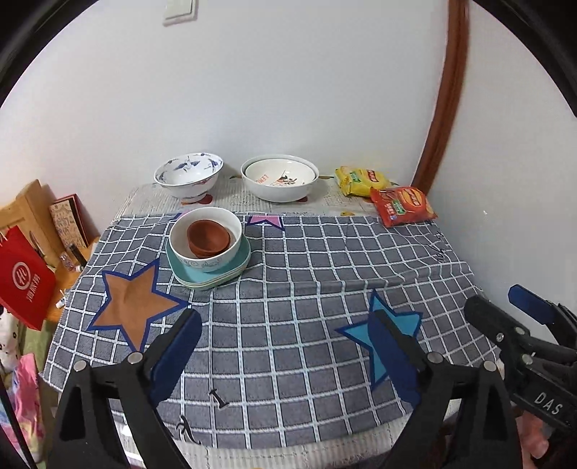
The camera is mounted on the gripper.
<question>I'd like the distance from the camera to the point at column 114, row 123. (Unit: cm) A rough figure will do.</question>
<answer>About 42 cm.</answer>
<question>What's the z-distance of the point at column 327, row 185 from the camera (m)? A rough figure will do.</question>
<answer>About 0.62 m.</answer>
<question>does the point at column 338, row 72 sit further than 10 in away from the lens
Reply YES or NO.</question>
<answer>YES.</answer>
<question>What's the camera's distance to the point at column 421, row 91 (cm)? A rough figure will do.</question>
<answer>About 47 cm.</answer>
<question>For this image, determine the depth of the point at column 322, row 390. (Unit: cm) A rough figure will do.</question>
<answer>About 25 cm.</answer>
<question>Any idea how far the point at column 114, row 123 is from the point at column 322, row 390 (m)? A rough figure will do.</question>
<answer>About 0.80 m.</answer>
